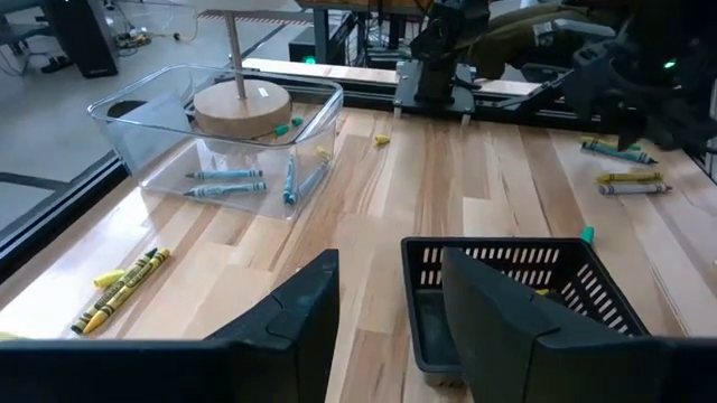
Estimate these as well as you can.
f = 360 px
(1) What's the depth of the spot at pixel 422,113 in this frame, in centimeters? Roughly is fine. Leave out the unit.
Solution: 58
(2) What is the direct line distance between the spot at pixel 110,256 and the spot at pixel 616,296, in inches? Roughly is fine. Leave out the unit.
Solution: 17
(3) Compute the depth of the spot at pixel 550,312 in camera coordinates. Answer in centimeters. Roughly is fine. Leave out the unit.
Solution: 7
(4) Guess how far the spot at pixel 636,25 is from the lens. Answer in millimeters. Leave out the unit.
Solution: 359
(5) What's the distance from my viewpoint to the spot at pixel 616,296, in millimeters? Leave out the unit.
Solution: 255
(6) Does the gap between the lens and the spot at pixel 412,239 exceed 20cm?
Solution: Yes
